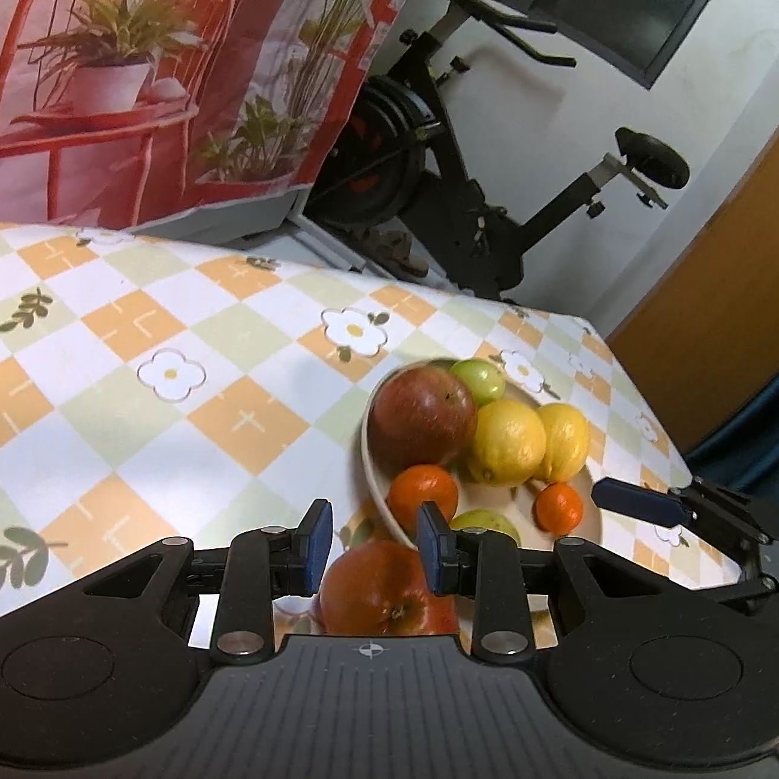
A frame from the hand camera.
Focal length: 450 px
Using screen coordinates where y increases downward, is the dy needed to move a cursor from the apple at (419, 423) to the exercise bike at (441, 198) negative or positive?
1) negative 2) positive
1

Cutting a taut straight cable from the camera to each object, which object, the apple at (419, 423) or the exercise bike at (441, 198), gets the longer cable?
1) the exercise bike 2) the apple
1

Pushing a blind up over this picture from the bottom, which disappears first: the exercise bike at (441, 198) or the red-orange fruit at (390, 590)?
1) the red-orange fruit 2) the exercise bike
1

